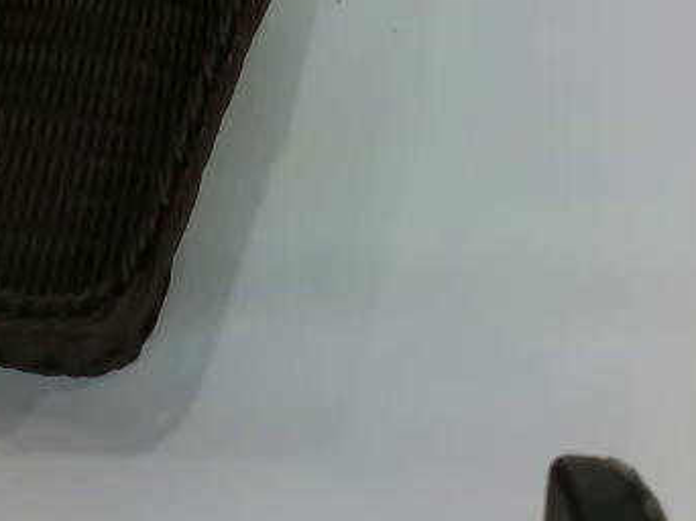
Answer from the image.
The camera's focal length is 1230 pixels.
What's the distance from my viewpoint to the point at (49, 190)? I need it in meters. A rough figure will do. Approx. 0.56 m
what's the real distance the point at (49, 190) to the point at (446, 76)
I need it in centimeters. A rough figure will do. Approx. 20 cm
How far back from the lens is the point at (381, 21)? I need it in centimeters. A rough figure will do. Approx. 63 cm
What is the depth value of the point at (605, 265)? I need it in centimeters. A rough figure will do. Approx. 56 cm
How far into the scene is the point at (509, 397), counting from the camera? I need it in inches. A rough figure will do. Approx. 21 in
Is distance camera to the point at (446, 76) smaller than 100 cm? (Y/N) Y
